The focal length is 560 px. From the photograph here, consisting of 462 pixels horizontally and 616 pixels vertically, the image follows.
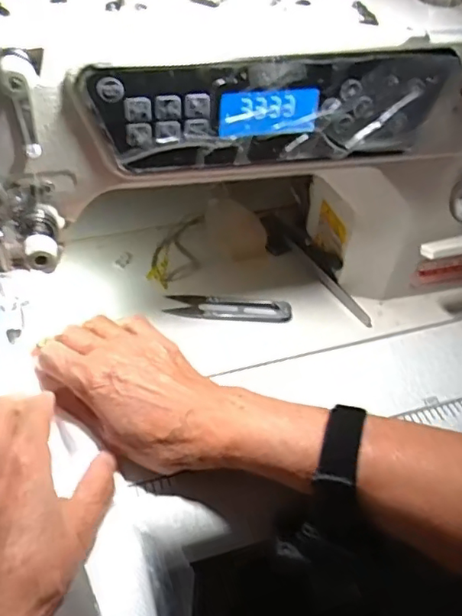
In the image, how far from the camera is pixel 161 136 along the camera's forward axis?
0.306 meters

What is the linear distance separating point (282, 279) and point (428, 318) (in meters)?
0.121

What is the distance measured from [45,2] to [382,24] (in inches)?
7.24

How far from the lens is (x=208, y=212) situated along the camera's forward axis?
0.517 meters

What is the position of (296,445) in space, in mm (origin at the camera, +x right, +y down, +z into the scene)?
(36, 75, 309)

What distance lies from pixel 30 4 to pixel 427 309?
351mm

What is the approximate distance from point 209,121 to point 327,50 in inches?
2.85

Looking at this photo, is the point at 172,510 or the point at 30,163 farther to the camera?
the point at 172,510

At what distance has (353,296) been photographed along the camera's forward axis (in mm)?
467

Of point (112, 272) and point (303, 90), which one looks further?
point (112, 272)

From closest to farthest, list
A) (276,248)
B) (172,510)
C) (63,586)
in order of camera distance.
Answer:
(63,586)
(172,510)
(276,248)

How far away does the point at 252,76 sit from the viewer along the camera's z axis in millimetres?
297

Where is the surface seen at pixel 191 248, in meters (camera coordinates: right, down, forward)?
(-0.035, -0.053, 0.501)

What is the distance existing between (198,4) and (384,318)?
0.267 m

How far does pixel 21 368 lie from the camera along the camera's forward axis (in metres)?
0.398

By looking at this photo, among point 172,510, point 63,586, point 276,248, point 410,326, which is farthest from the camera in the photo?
point 276,248

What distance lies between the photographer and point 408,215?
0.407 metres

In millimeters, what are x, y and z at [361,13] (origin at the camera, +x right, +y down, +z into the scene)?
(73, -165, 318)

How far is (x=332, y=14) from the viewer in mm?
318

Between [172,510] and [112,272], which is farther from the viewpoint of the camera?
[112,272]

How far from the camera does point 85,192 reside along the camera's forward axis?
33.0cm

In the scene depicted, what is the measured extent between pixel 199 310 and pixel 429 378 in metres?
0.179

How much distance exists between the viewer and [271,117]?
0.322 meters
